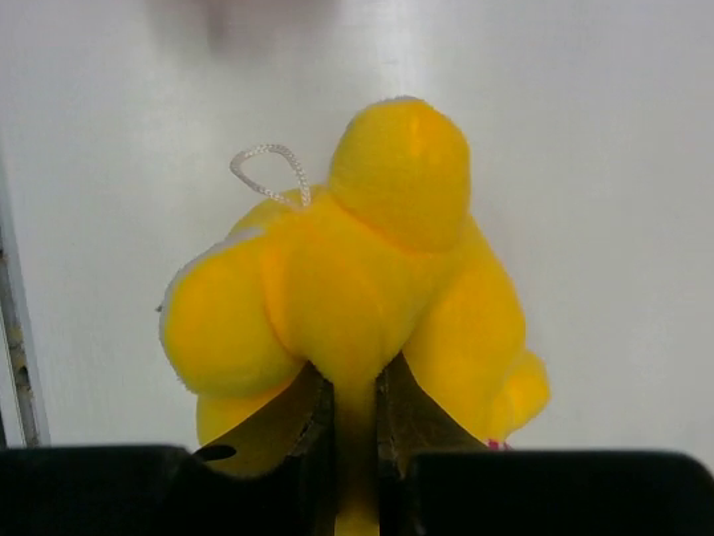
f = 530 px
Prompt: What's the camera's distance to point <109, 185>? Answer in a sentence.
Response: In camera coordinates, point <109, 185> has a depth of 27.6 cm.

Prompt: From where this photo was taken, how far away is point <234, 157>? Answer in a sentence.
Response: Point <234, 157> has a depth from the camera of 27.3 cm.

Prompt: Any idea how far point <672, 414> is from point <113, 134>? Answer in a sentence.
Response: The 3D distance between point <672, 414> and point <113, 134> comes to 33.4 cm.

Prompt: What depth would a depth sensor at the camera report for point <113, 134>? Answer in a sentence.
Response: From the lens, point <113, 134> is about 27.4 cm away.

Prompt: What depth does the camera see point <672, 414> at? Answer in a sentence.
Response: The camera is separated from point <672, 414> by 27.8 cm.

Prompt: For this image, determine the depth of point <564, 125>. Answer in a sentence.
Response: Measured from the camera, point <564, 125> is 26.7 cm away.

